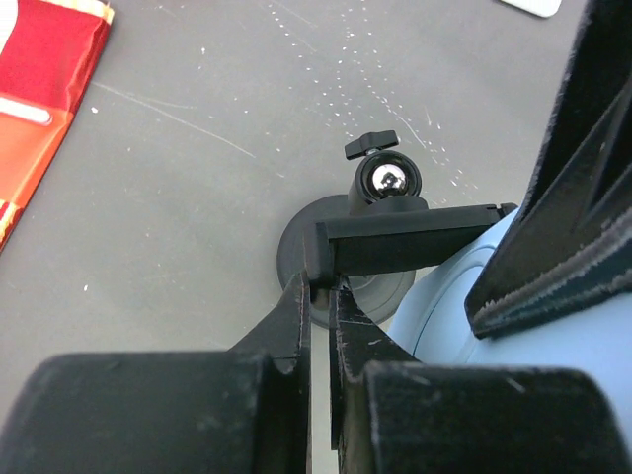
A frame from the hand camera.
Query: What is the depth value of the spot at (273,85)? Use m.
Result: Roughly 0.357 m from the viewpoint.
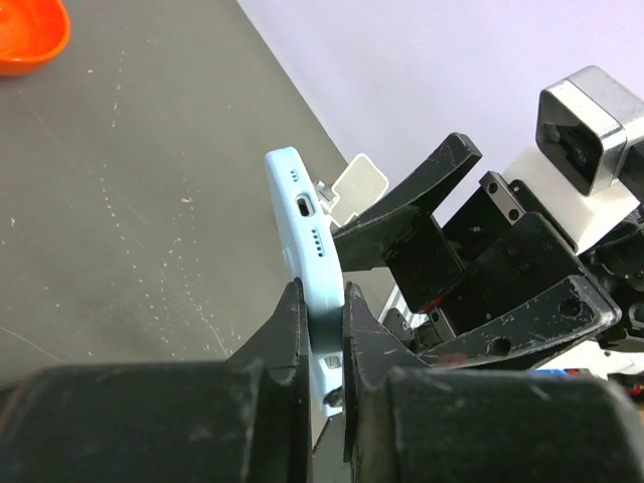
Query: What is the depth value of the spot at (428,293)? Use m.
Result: Roughly 0.237 m from the viewpoint.
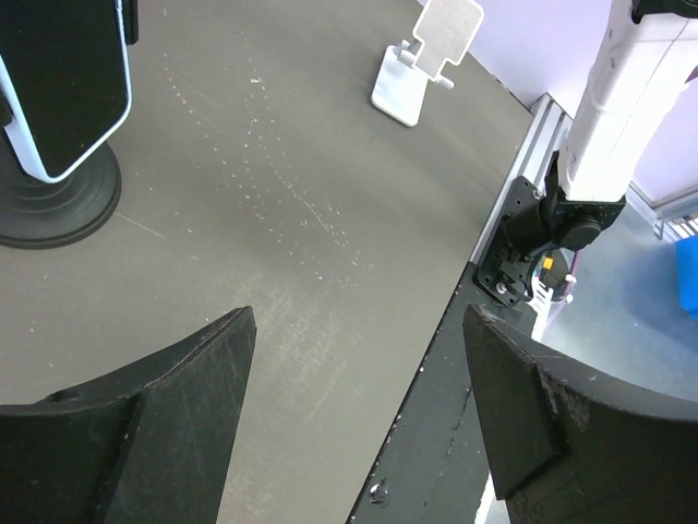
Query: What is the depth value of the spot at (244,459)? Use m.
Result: Roughly 0.330 m from the viewpoint.
